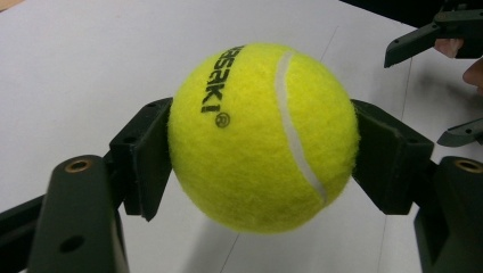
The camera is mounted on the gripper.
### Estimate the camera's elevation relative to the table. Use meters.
0.169

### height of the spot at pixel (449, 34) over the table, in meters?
0.067

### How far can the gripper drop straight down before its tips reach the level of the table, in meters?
0.072

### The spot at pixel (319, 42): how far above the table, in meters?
0.000

